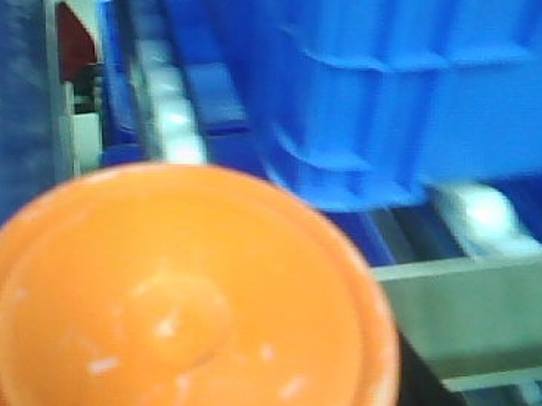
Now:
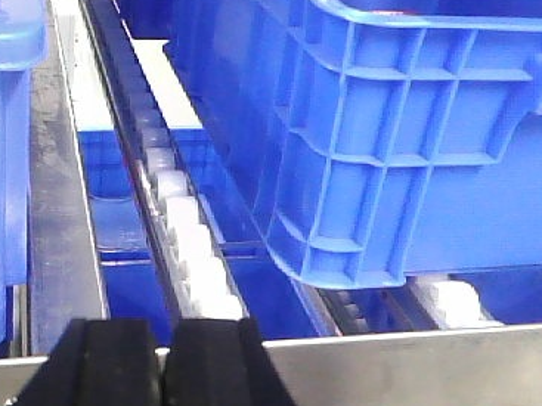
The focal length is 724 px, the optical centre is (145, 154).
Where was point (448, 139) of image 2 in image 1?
[472, 32]
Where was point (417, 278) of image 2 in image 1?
[439, 188]
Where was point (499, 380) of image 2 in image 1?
[527, 306]
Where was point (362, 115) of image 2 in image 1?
[361, 10]
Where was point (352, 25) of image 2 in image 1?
out of view
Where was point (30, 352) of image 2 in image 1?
out of view
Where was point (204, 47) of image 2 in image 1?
out of view
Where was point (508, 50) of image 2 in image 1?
out of view
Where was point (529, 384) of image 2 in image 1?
out of view
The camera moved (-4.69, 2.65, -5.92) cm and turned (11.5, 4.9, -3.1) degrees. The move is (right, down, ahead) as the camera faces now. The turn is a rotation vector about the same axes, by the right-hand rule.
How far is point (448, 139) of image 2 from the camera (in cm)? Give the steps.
Same point in image 1: (472, 32)
Lens distortion: small
Without the rotation = (472, 32) rotated by (-11.5, -4.9, 3.1) degrees = (399, 195)
Disparity in y = 195 - 139 = 56 px
Pixels from centre = 195 - 154 = 41 px
Depth = (focal length * move down - pixels from centre * move ahead) / disparity = (724 * 2.65 - 41 * (-5.92)) / 56 = (1918.6 - (-242.72)) / 56 = 2161.32 / 56 = 38.6 cm
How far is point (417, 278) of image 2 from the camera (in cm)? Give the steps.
Same point in image 1: (439, 188)
Lens distortion: small
Without the rotation = (439, 188) rotated by (-11.5, -4.9, 3.1) degrees = (371, 348)
Disparity in y = 348 - 278 = 70 px
Pixels from centre = 348 - 154 = 194 px
Depth = (focal length * move down - pixels from centre * move ahead) / disparity = (724 * 2.65 - 194 * (-5.92)) / 70 = (1918.6 - (-1148.48)) / 70 = 3067.08 / 70 = 43.8 cm
